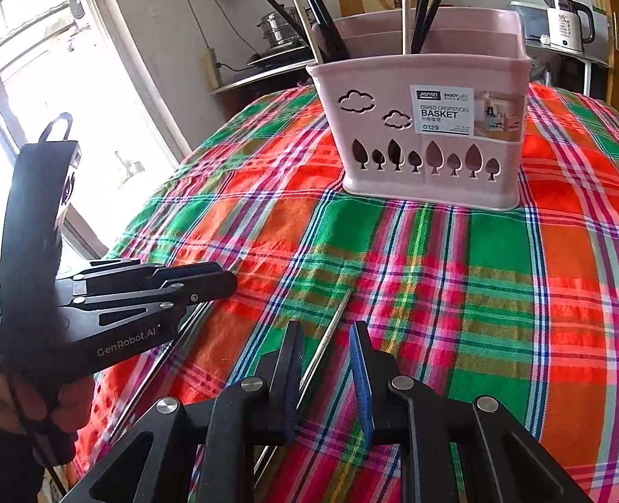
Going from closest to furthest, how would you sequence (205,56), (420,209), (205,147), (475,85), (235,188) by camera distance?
1. (475,85)
2. (420,209)
3. (235,188)
4. (205,147)
5. (205,56)

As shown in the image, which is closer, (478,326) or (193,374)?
(478,326)

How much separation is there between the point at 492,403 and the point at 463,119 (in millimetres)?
154

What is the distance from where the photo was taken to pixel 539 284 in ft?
0.398

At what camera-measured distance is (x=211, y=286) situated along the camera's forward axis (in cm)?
17.1

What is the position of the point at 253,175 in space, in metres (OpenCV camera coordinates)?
(-0.062, -0.084, 0.299)

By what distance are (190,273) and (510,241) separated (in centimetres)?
21.5

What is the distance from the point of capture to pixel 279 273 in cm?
19.3

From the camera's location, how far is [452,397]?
0.346 feet

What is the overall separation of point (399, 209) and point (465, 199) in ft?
0.168

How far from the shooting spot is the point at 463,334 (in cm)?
12.3

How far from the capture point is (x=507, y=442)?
4.6cm

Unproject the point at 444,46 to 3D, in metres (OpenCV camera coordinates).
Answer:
(0.090, -0.142, 0.137)

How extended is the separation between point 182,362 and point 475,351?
181mm

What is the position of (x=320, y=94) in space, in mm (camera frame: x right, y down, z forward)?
(7, -110, 174)

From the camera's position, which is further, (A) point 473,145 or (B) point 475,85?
(A) point 473,145

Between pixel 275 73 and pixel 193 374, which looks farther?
pixel 275 73

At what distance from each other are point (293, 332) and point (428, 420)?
0.064m

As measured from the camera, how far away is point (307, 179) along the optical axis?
256 mm

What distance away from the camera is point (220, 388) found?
14.7cm

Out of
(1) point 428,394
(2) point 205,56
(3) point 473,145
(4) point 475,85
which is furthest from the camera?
(2) point 205,56

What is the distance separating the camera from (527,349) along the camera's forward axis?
103mm

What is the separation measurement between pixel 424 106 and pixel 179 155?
1.410m
